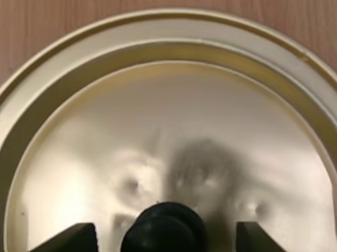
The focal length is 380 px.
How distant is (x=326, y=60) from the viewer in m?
0.207

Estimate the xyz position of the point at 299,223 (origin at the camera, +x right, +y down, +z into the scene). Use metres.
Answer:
(0.048, 0.036, 0.134)

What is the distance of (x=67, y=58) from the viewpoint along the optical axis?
152mm

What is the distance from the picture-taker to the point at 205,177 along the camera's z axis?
0.141m

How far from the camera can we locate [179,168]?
14.3 centimetres

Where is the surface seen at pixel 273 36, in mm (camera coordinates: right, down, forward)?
(39, -34, 139)

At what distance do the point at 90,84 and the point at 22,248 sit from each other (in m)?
0.070

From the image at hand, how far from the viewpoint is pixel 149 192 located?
0.472 feet

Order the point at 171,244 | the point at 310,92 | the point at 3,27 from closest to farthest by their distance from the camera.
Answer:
1. the point at 171,244
2. the point at 310,92
3. the point at 3,27

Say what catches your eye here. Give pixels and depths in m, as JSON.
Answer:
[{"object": "black knob", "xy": [162, 251], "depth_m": 0.107}]

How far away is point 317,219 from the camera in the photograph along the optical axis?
5.23 inches

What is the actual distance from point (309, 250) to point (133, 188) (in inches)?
2.73

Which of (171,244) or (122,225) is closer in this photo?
(171,244)

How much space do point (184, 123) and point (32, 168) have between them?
6.4cm

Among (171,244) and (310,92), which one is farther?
(310,92)

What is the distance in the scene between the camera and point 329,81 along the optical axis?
0.432 ft

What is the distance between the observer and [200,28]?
0.143 metres

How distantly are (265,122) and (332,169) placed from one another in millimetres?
30
